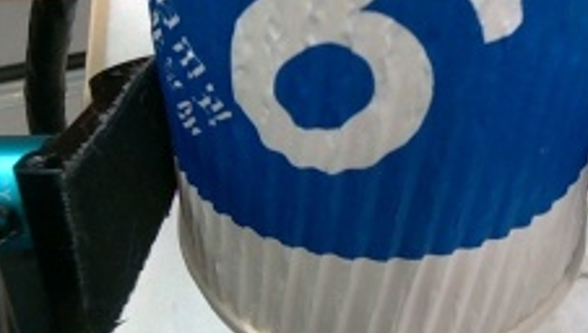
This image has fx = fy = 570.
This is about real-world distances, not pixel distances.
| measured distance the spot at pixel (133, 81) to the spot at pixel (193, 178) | 2 cm. |
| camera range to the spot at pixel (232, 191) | 8 cm. |
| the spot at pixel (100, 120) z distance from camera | 8 cm. |
